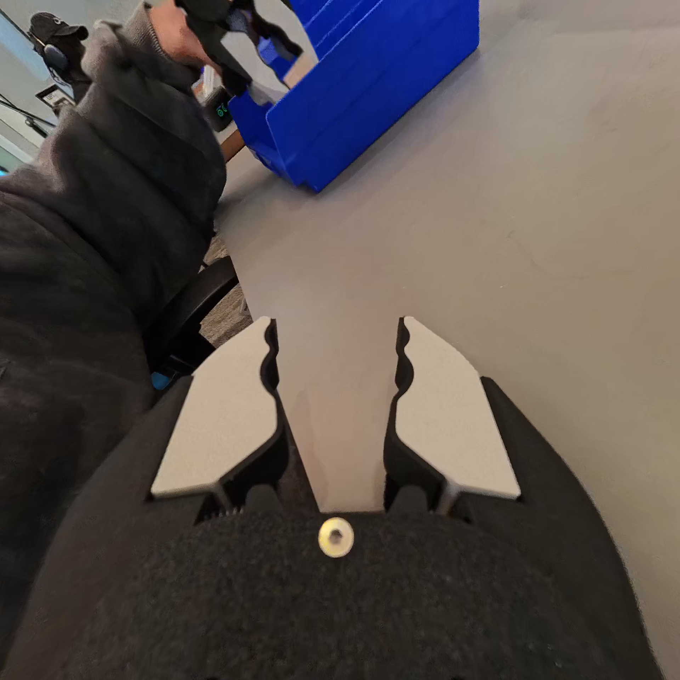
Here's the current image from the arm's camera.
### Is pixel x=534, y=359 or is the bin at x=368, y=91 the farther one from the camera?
bin at x=368, y=91

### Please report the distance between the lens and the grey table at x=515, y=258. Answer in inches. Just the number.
7.6

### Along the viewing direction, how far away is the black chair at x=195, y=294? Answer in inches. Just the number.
16.8

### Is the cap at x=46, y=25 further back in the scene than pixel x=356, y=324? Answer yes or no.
Yes.

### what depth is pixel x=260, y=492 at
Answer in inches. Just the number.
2.3

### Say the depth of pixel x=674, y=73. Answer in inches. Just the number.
7.9

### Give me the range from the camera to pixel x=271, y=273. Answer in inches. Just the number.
13.2

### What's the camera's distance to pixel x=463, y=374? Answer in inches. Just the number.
3.6

